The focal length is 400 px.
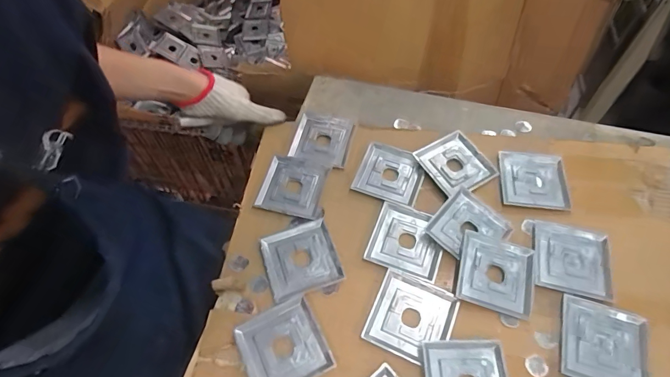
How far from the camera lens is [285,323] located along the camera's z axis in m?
0.455

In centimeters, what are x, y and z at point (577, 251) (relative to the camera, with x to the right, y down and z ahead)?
(30.3, 7.9, 49.4)

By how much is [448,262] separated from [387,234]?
3.21 inches

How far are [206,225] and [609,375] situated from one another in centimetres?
50.3

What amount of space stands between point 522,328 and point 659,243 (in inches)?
8.57

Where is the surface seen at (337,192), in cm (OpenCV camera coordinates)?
(0.3, 0.6, 55.2)

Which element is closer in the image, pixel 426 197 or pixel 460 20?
pixel 426 197

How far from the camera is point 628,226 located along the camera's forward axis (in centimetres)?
50.9

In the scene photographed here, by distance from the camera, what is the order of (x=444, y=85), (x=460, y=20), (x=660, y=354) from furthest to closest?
(x=444, y=85) > (x=460, y=20) > (x=660, y=354)

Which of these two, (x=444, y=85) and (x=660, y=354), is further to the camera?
(x=444, y=85)

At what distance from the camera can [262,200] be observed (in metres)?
0.540

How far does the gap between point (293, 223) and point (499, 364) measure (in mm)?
292

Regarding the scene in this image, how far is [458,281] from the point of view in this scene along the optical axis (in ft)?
1.553

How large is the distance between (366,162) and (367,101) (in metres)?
0.122

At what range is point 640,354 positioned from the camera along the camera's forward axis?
430mm

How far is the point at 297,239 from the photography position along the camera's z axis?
51.4 cm

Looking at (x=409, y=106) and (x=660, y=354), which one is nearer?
(x=660, y=354)

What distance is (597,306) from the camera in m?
0.457

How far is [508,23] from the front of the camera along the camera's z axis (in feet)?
2.300

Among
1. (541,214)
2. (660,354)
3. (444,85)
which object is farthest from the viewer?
(444,85)

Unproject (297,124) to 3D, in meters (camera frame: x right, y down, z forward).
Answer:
(-0.059, -0.100, 0.620)

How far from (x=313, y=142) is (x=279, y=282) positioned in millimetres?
220

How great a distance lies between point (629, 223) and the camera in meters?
0.511
